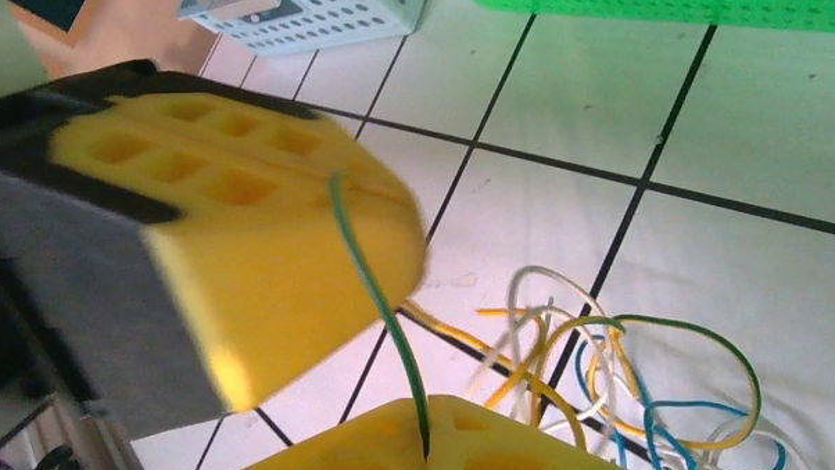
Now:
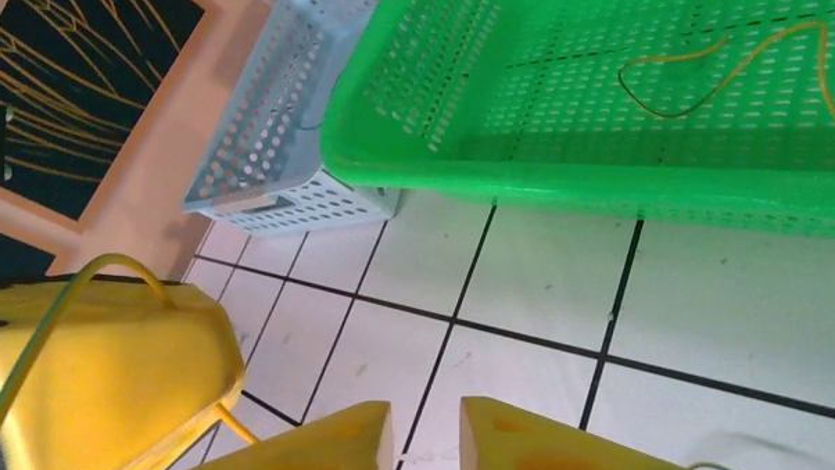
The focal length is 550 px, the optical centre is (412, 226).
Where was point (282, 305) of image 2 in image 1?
hidden
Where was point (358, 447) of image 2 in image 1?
on the gripper
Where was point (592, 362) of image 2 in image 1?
[630, 189]
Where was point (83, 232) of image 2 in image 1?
[75, 45]
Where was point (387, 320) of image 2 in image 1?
[400, 144]
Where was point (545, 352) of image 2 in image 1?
[576, 178]
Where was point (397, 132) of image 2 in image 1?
out of view
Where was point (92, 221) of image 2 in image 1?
[83, 33]
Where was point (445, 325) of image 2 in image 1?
[464, 148]
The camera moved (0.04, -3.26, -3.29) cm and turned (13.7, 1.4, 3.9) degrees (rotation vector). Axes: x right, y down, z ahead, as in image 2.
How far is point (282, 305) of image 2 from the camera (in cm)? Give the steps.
Match in image 1: hidden, so can't triangulate
Estimated depth ≈ 47.0 cm
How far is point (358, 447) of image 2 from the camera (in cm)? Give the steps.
Match in image 1: it moves with the camera, so can't triangulate
Estimated depth ≈ 7.3 cm
